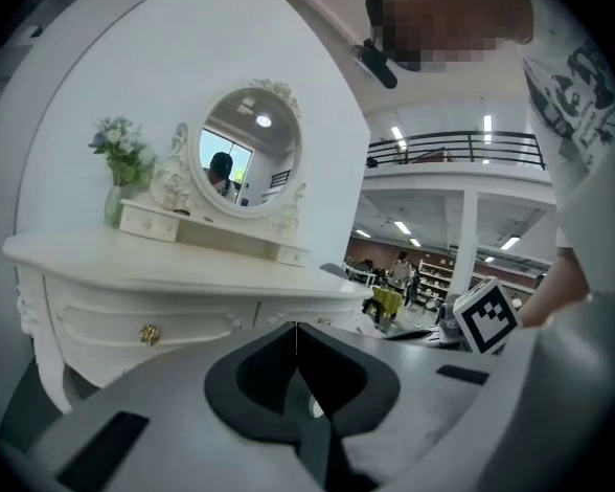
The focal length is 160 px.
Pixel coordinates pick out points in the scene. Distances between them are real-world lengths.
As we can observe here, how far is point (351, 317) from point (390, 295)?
271.5cm

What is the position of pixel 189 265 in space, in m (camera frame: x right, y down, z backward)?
(-0.247, 0.041, -0.282)

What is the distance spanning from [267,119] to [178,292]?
0.76 m

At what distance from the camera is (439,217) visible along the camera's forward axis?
310.2 centimetres

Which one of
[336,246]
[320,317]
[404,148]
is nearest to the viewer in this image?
[320,317]

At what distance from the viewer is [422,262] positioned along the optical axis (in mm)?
4846

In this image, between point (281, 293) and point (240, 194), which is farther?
point (240, 194)

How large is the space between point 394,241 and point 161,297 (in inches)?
219.56

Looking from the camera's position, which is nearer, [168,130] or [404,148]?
[168,130]

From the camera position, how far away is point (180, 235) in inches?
15.71

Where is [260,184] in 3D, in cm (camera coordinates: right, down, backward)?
(-20.0, -26.8, -64.5)

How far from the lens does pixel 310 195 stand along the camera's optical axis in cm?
81.4

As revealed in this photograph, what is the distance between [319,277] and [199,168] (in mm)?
585

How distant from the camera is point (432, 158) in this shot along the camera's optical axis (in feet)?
7.17

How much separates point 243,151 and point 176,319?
0.63m

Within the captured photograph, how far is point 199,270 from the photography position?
27.5 centimetres

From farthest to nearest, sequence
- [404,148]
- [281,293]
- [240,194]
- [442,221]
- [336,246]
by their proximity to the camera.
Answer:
[442,221]
[404,148]
[336,246]
[240,194]
[281,293]

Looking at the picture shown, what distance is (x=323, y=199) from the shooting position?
2.937 feet

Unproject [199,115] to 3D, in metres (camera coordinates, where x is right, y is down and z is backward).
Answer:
(-0.377, -0.470, -0.396)

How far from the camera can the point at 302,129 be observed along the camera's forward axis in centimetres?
69.0

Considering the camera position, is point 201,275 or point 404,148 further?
point 404,148

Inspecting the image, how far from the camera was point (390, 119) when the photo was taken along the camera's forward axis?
3.25 m

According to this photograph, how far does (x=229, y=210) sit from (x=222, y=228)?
10.9cm
